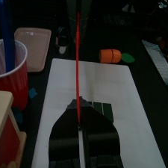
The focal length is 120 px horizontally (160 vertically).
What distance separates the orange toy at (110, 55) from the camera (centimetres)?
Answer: 41.0 cm
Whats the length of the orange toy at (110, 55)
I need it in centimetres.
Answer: 8.0 cm
